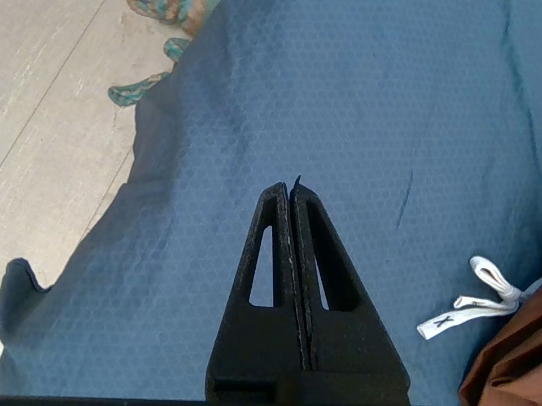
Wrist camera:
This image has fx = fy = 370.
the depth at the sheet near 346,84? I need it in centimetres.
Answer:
About 27.1 cm.
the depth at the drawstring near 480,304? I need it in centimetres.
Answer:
About 29.7 cm.
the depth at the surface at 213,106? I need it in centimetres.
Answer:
About 25.1 cm.
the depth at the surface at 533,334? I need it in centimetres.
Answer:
About 28.5 cm.
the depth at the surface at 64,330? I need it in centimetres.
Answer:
About 23.1 cm.
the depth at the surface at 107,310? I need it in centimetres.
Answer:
About 22.8 cm.
